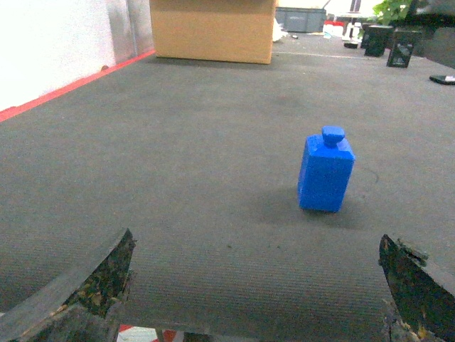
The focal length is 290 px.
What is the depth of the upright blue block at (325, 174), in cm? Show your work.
Real size ≈ 9.4 cm
Endpoints: (318, 210), (335, 126)
Size in pixels = √((335 - 318)² + (210 - 126)²) = 86 px
Depth = focal length · real size / size in pixels = 290 · 9.4 / 86 = 31.7 cm
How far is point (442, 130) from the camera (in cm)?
55.9
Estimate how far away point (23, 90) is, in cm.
62.8
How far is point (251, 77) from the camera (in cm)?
90.1
